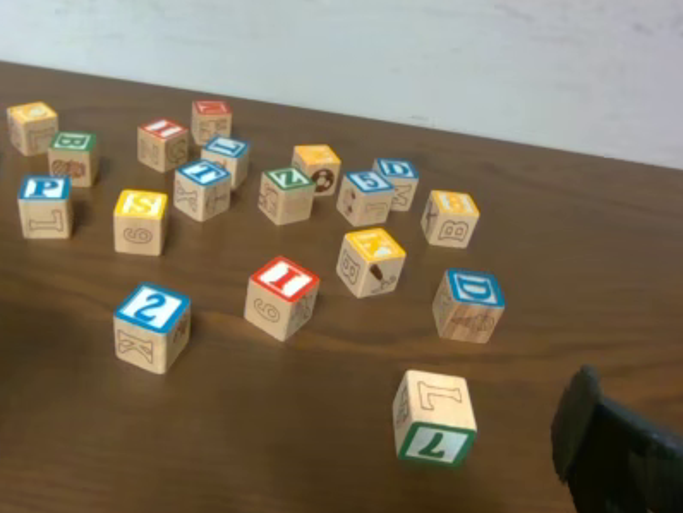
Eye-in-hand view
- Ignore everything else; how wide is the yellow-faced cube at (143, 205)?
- 0.03 meters
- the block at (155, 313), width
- 0.04 meters
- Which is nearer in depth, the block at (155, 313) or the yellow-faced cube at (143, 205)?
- the block
